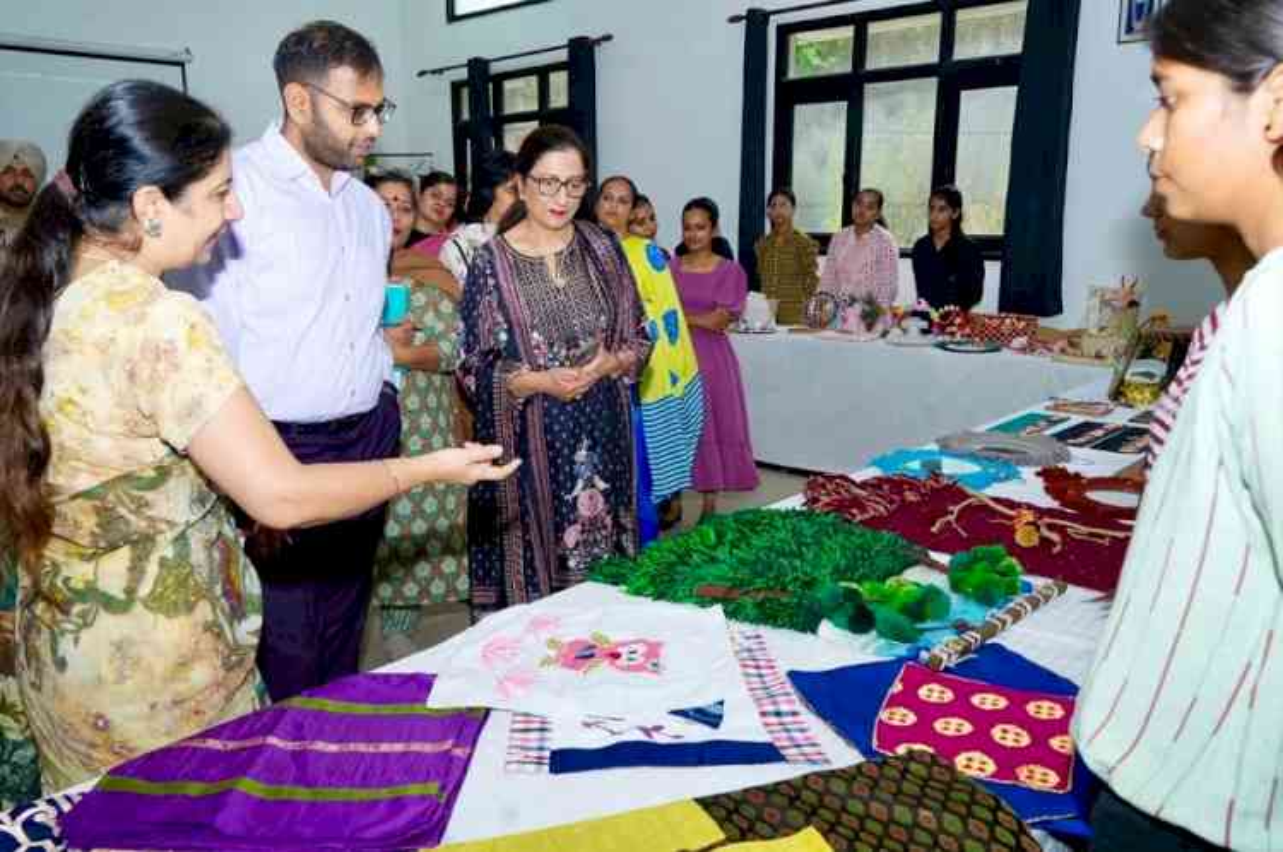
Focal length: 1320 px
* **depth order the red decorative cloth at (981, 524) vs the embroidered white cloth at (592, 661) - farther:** The red decorative cloth
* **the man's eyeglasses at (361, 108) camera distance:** 2.38 m
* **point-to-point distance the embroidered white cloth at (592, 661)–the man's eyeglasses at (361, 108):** 1.15 m
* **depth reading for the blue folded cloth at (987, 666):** 1.79 m
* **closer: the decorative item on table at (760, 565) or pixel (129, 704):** Pixel (129, 704)
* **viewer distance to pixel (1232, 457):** 1.17 m
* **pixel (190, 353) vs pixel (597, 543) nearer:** Pixel (190, 353)
